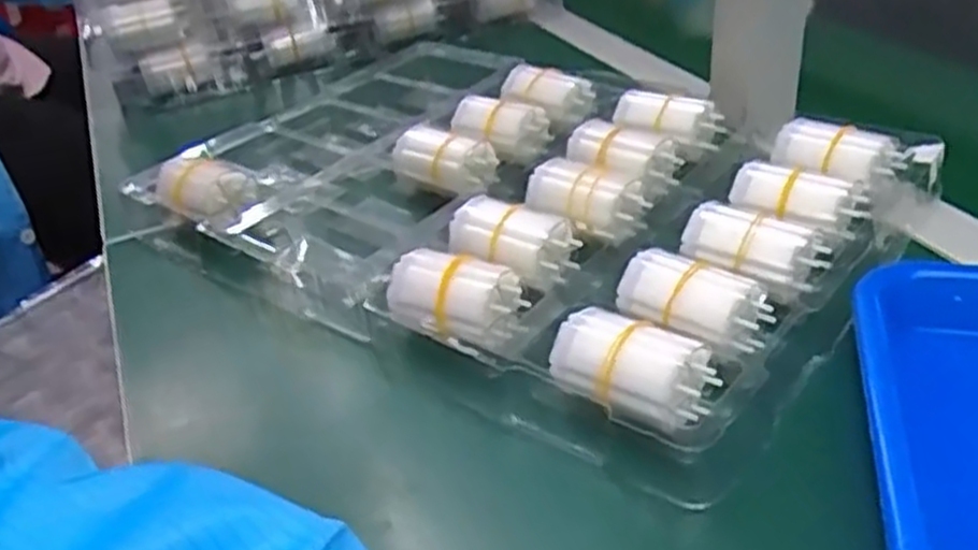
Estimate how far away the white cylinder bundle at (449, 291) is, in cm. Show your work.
Edges: (392, 268), (529, 305)
Real span ≈ 6.8 cm
Span in pixels = √((529 − 392)² + (305 − 268)²) = 142 px
Focal length ≈ 860 px
Distance = focal length × real span / span in pixels = 860 × 6.8 / 142 = 41.2 cm
